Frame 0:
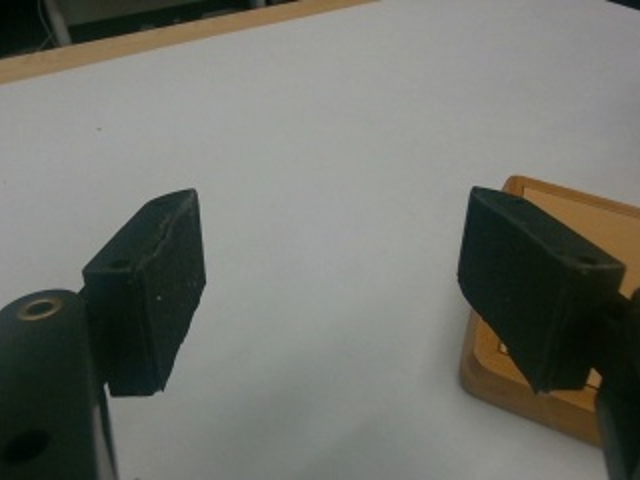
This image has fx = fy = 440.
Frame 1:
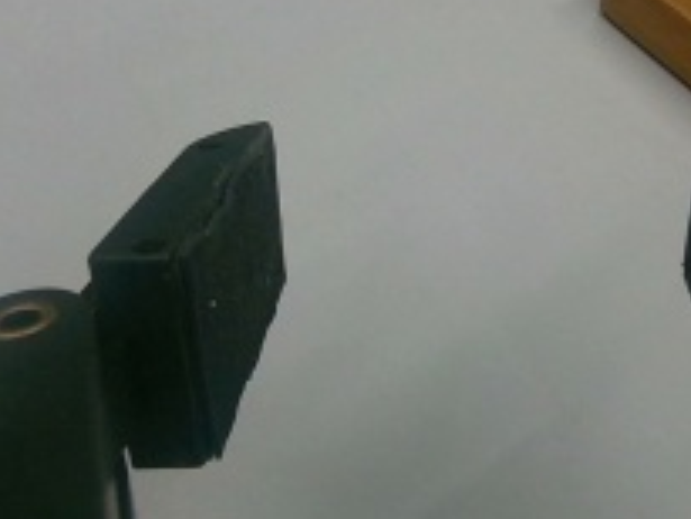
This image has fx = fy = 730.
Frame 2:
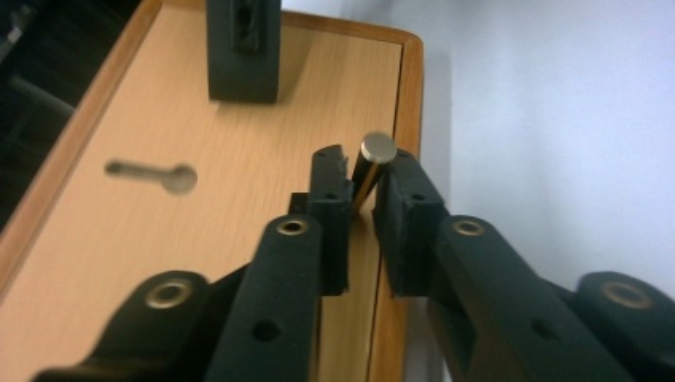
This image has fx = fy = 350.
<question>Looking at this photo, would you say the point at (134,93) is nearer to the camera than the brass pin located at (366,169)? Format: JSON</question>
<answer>{"value": false}</answer>
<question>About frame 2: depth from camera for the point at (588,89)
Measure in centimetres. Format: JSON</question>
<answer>{"value_cm": 12}</answer>
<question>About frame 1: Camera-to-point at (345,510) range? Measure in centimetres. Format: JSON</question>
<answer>{"value_cm": 14}</answer>
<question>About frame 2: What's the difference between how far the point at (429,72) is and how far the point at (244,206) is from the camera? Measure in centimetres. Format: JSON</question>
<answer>{"value_cm": 6}</answer>
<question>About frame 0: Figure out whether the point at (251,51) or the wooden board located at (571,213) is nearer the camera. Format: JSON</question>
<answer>{"value": "wooden board located at (571,213)"}</answer>
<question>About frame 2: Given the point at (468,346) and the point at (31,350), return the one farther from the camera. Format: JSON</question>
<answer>{"value": "point at (31,350)"}</answer>
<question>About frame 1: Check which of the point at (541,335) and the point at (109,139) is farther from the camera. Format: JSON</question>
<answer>{"value": "point at (109,139)"}</answer>
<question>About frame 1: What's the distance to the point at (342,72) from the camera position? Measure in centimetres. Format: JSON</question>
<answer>{"value_cm": 22}</answer>
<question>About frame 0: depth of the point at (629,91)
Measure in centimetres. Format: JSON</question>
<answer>{"value_cm": 36}</answer>
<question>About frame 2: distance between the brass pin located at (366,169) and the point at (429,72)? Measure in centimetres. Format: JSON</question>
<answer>{"value_cm": 10}</answer>
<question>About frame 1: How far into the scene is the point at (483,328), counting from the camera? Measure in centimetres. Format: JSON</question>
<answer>{"value_cm": 17}</answer>
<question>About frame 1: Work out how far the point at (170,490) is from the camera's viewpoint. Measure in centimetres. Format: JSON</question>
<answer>{"value_cm": 15}</answer>
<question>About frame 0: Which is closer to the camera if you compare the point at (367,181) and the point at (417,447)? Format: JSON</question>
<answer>{"value": "point at (417,447)"}</answer>
